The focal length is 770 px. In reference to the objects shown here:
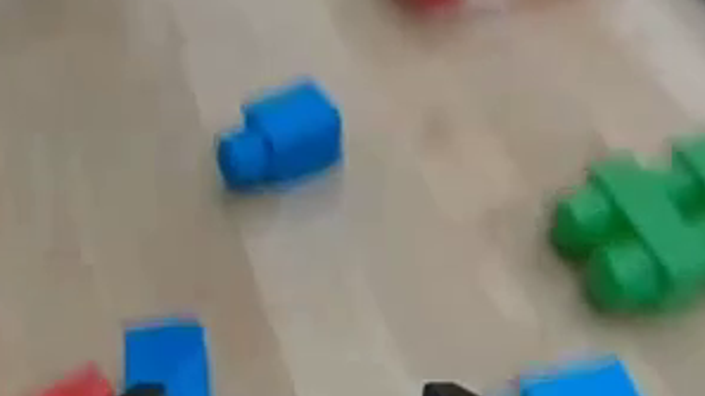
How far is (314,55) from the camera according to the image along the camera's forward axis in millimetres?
453

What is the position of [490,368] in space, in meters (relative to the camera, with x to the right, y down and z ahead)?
(0.055, 0.071, 0.324)

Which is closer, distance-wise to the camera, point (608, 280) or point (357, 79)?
point (608, 280)

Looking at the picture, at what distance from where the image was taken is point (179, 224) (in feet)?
1.201

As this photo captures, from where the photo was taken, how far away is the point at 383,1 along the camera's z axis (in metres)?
0.488

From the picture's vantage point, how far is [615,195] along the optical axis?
1.146 feet

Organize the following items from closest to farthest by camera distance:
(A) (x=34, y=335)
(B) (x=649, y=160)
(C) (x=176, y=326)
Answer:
(C) (x=176, y=326) → (A) (x=34, y=335) → (B) (x=649, y=160)

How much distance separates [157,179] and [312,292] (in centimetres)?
10.5

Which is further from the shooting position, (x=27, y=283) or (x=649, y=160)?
(x=649, y=160)

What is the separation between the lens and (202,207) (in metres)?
0.374

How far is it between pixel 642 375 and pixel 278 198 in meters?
0.177

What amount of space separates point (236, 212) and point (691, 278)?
19.7cm

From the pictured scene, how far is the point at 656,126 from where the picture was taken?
1.390ft

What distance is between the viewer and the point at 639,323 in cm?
34.3

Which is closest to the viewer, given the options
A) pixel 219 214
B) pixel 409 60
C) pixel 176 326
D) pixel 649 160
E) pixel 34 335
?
pixel 176 326

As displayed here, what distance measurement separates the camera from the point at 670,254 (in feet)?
1.080

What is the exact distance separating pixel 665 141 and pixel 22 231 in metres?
0.324

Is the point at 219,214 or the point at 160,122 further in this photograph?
the point at 160,122

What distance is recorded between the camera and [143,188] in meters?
0.380

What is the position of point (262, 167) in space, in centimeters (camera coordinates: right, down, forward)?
(-4.4, -1.5, 37.0)

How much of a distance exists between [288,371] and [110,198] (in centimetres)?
13.3

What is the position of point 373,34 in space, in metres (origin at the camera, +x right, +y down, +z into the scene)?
(0.010, -0.095, 0.467)

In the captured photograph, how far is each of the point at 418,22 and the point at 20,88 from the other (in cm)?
23.7
